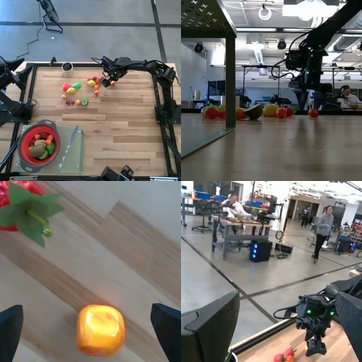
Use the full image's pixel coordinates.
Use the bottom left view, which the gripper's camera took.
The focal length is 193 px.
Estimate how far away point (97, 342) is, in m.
0.104
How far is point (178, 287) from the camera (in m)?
0.123
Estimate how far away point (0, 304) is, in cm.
12.9
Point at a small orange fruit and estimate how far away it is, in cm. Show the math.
Position in the image: (100, 329)
Opposite edges: (100, 305), (100, 355)
Apparent size = 355 - 305 = 50 px
True size ≈ 2.8 cm
Distance = focal length · true size / apparent size = 193 · 2.8 / 50 = 10.8 cm
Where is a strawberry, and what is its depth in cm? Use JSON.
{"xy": [12, 192], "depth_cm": 8.3}
